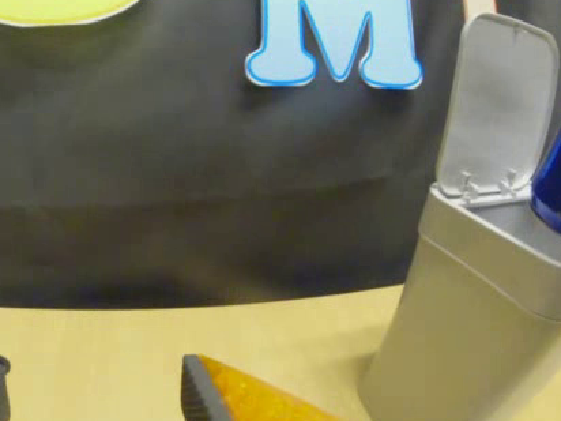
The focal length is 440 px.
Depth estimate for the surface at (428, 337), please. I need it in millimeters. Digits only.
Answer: 432
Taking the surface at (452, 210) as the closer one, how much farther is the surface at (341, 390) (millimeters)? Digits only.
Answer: 144
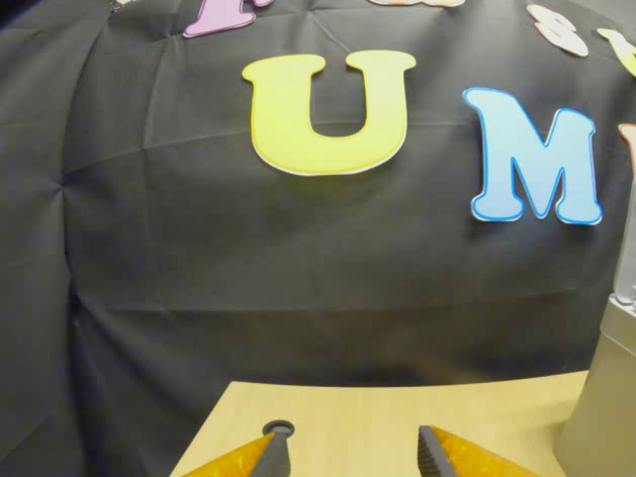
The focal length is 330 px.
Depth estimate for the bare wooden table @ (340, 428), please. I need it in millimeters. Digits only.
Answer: 467
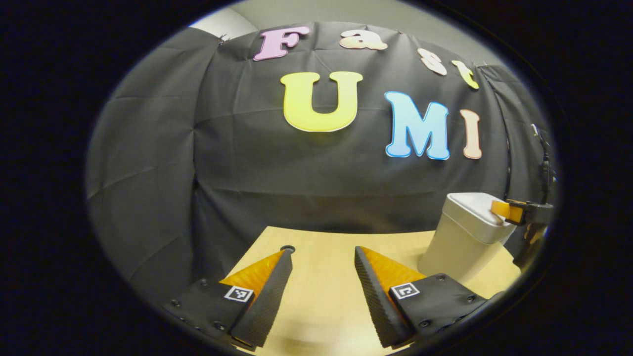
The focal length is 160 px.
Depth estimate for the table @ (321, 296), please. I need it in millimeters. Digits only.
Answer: 334
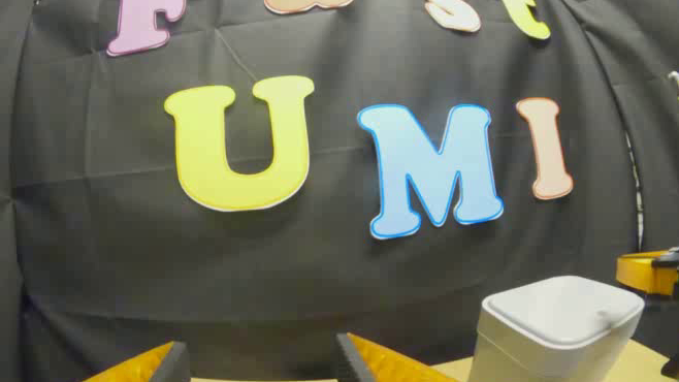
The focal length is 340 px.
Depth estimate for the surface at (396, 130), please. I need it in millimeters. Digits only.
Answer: 790
